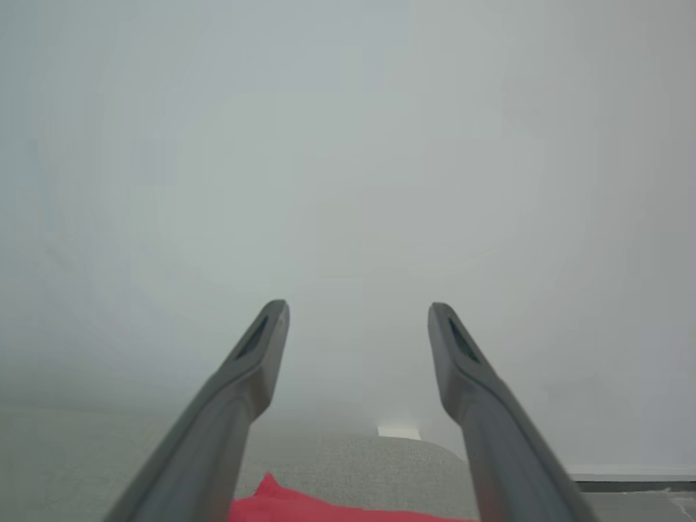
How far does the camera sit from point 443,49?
19.22 inches

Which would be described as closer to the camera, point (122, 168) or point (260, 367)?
point (260, 367)

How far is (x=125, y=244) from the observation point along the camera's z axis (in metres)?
0.54

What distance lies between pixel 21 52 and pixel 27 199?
193 mm

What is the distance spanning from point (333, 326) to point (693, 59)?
655 mm

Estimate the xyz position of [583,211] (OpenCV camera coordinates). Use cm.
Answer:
(35.9, -7.6, 53.3)

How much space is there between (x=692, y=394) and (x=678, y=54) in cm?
59.3

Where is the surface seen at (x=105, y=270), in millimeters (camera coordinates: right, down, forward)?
(-367, 15, 547)

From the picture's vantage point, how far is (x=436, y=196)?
528 mm

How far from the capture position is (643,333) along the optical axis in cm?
57.9

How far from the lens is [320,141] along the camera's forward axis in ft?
1.68

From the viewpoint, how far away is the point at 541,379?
59.9 centimetres

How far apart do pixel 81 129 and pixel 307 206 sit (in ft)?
1.06

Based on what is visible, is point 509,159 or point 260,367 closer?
point 260,367

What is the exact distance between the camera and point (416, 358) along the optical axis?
586mm

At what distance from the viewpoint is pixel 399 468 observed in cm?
37.1
